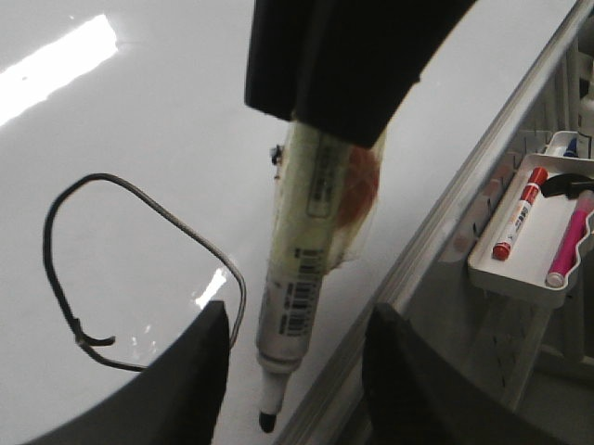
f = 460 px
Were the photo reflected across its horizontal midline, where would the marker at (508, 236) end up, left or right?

Right

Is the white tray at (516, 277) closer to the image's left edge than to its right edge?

No

